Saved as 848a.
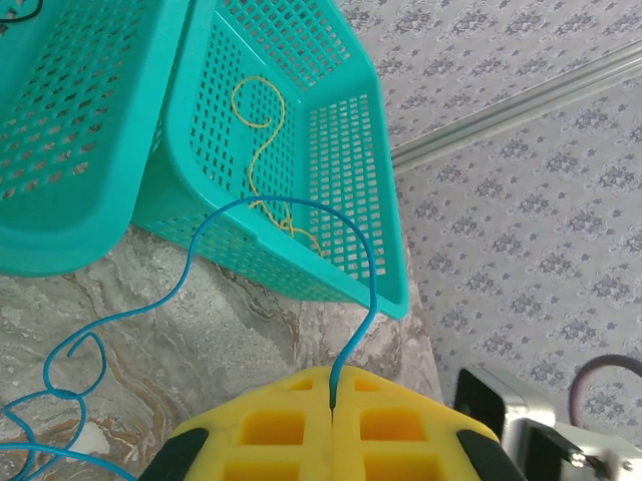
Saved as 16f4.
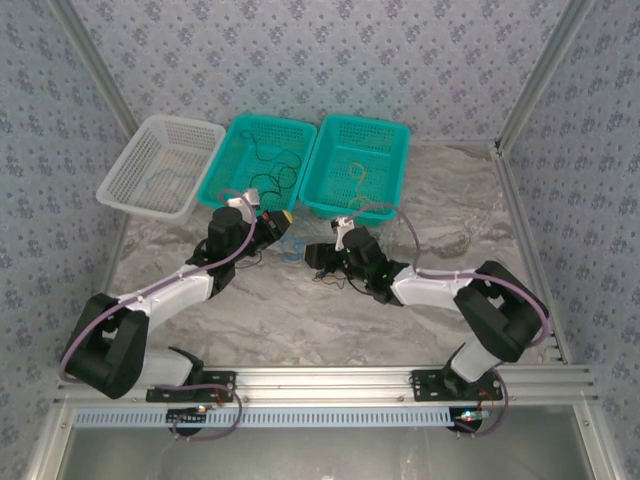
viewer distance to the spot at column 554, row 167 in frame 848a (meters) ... 0.71
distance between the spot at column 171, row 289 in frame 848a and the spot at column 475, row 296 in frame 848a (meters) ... 0.61
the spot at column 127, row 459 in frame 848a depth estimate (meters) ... 0.22
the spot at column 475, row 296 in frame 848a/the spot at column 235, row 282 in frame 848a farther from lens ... spot at column 475, row 296 in frame 848a
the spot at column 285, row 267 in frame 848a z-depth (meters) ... 0.28
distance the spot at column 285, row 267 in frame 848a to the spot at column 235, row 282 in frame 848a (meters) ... 0.07
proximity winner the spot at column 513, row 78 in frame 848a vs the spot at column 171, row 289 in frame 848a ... spot at column 171, row 289 in frame 848a
